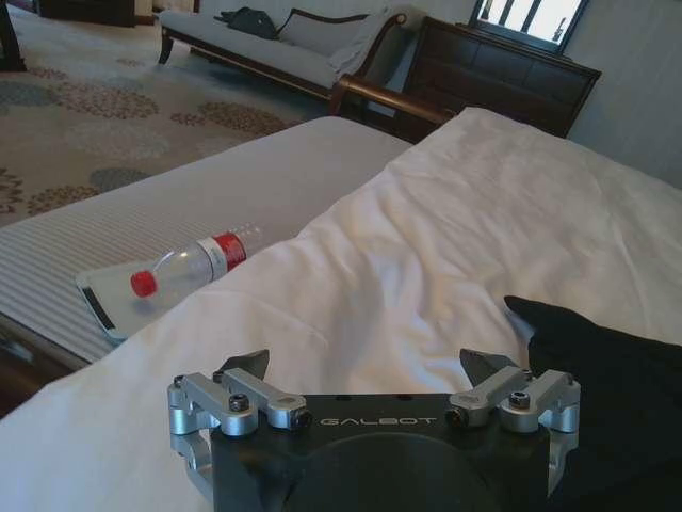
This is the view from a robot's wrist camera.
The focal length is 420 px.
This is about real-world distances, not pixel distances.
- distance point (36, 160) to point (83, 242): 4.2 feet
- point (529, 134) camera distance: 4.3 feet
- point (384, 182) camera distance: 2.2 feet
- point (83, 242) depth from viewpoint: 2.0 feet
